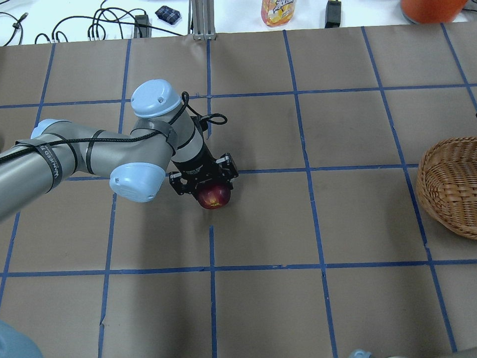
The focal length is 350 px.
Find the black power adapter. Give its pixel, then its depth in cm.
(146, 32), 116.5 cm
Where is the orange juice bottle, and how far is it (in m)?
(274, 13), 1.141 m
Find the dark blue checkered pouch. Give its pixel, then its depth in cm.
(171, 16), 120.8 cm
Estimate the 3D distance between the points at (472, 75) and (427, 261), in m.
0.56
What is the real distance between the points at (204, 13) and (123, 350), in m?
0.88
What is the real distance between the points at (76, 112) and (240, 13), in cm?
67.0
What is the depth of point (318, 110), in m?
0.94
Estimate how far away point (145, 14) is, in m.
1.22
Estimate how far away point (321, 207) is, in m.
0.83
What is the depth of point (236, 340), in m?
0.72
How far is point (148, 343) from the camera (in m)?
0.73
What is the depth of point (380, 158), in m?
0.87
